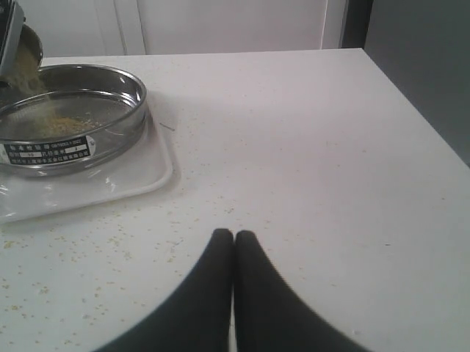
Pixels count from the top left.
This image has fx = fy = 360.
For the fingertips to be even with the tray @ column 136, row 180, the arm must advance 25.8 centimetres.
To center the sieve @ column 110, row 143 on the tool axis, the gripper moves 13.0 centimetres to the left and 4.8 centimetres down.
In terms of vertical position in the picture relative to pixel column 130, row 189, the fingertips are further down.
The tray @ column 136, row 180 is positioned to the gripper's left.
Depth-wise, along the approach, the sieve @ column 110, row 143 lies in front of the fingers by 27.3 centimetres.
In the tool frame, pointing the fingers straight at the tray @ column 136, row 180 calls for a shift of 10.2 centimetres to the left and 8.5 centimetres down.
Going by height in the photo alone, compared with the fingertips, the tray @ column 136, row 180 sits higher.
